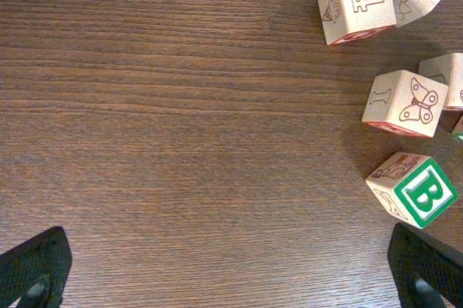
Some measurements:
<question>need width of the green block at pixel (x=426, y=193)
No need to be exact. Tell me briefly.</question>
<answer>The true width of the green block at pixel (x=426, y=193) is 28 mm.</answer>
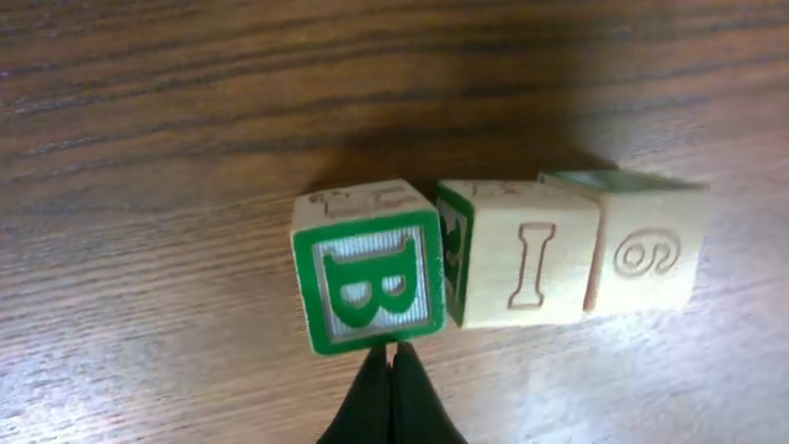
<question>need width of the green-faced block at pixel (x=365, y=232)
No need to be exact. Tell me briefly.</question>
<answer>The true width of the green-faced block at pixel (x=365, y=232) is 29 mm.</answer>
